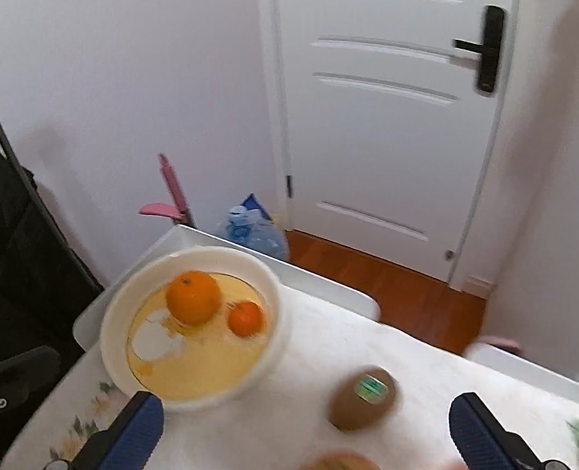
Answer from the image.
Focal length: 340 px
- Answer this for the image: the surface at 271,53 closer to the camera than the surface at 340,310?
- no
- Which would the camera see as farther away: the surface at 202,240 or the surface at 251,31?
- the surface at 251,31
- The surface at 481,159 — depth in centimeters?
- 93.5cm
